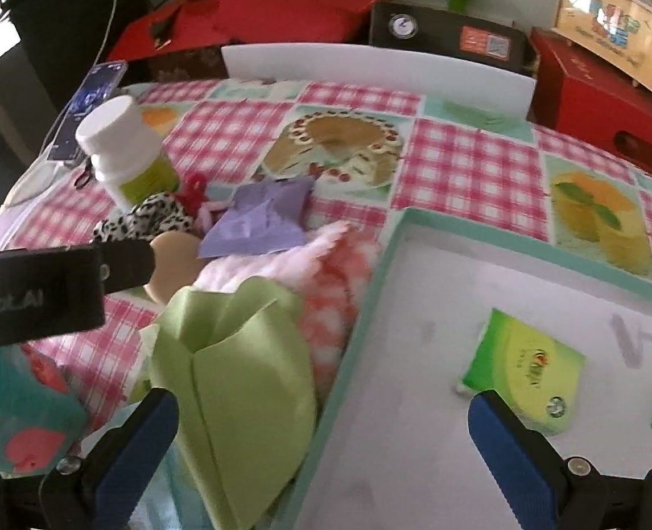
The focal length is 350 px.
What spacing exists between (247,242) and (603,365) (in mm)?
235

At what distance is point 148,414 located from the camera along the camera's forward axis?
0.08m

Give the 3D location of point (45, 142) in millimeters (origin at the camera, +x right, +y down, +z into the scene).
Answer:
(-468, -218, 423)

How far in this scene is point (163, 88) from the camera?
40.7 centimetres

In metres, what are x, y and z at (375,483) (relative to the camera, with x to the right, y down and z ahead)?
(0.025, 0.106, 0.146)

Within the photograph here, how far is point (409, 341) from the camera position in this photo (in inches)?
7.36

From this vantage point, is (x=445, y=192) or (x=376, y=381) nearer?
(x=376, y=381)

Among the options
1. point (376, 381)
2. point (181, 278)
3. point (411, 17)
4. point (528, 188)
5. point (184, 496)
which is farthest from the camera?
point (411, 17)

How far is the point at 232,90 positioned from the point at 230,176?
6.16 inches

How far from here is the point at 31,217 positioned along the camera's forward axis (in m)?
0.29

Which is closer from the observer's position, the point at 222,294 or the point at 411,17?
the point at 222,294

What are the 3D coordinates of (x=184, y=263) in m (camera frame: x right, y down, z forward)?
(-0.086, -0.001, 0.201)

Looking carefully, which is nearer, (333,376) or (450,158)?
(333,376)

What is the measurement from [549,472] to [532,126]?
347 millimetres

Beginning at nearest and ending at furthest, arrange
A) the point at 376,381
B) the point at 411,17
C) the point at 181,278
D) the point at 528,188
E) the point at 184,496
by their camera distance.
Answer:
the point at 184,496 → the point at 376,381 → the point at 181,278 → the point at 528,188 → the point at 411,17

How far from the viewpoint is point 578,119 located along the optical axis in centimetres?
32.6

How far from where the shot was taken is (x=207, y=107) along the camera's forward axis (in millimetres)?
354

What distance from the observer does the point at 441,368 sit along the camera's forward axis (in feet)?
0.58

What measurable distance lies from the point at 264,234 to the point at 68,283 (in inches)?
5.39

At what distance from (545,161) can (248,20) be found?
0.39m

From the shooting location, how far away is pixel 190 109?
0.36 metres

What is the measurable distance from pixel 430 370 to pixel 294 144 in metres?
0.22

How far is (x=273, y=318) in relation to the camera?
0.478 feet
